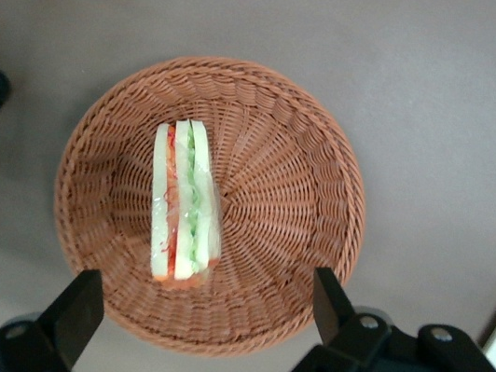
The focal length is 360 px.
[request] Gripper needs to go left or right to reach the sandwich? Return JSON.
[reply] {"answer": "left"}
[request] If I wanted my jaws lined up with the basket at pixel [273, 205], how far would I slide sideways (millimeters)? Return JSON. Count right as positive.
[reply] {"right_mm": 30}
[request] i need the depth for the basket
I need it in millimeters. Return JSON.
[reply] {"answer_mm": 374}
